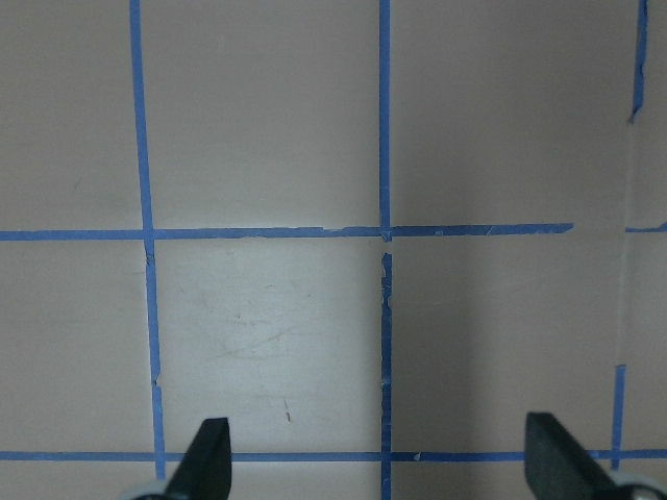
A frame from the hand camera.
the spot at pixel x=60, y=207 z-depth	49 cm.
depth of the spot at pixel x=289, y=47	46 cm.
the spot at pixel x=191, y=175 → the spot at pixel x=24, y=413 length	31 cm.
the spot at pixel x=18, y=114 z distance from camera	48 cm.
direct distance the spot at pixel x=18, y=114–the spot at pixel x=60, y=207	10 cm.
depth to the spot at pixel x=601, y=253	48 cm.
